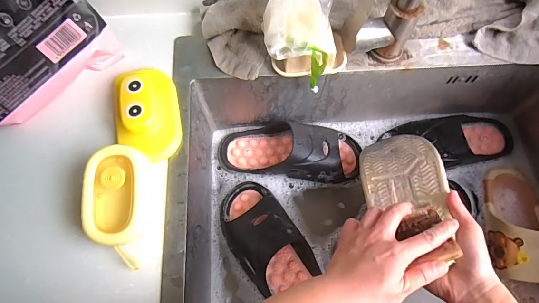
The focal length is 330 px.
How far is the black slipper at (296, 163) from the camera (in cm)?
54.5
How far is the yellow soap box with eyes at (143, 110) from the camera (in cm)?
40.8
